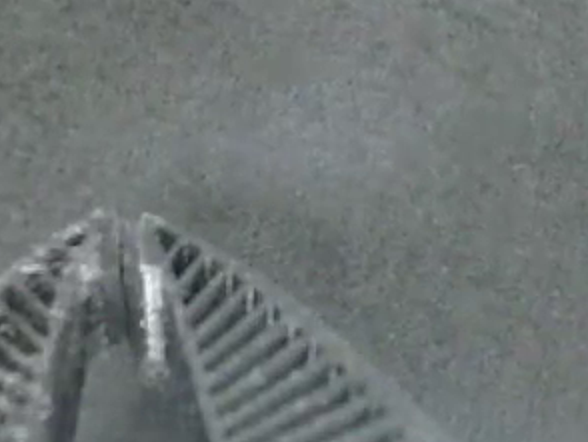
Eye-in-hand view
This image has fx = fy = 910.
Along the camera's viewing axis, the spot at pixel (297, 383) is 10cm out.
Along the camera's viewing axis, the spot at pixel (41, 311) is 11cm out.
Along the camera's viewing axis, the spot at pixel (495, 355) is 17cm out.
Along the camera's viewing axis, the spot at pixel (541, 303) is 18cm out.
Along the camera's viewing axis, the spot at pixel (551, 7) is 18cm out.
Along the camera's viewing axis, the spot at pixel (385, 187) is 17cm out.
